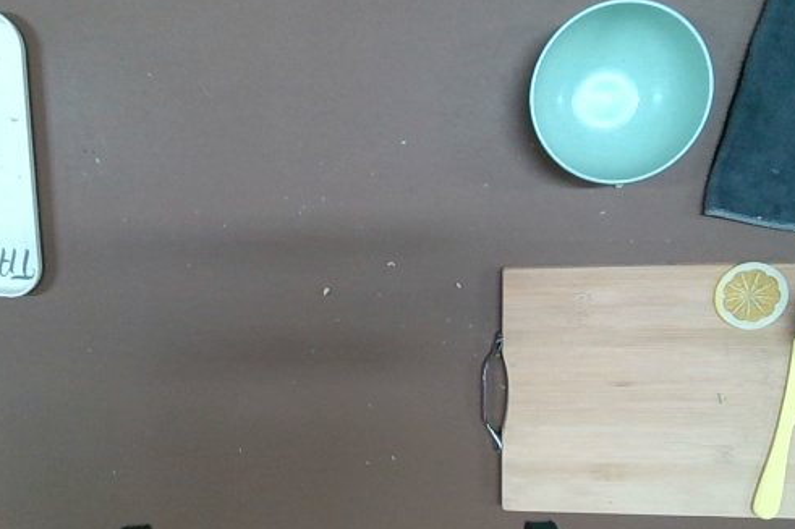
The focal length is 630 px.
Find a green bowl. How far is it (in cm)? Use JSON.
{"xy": [622, 88], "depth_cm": 50.3}
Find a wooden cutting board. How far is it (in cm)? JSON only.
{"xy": [643, 406], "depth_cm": 56.1}
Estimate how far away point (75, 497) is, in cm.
67.6
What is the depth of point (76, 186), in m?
0.595
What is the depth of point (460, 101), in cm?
53.3
